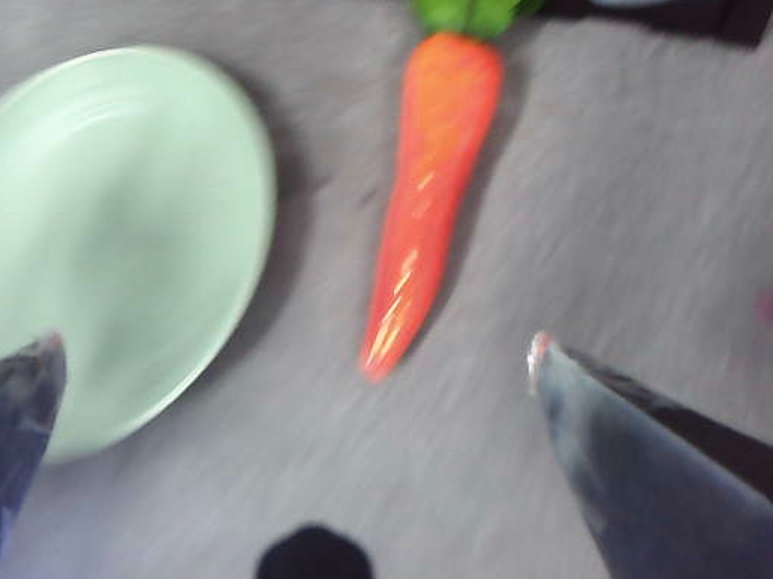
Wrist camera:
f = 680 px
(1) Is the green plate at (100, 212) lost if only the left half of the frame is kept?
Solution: No.
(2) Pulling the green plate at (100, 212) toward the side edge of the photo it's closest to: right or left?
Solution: Left.
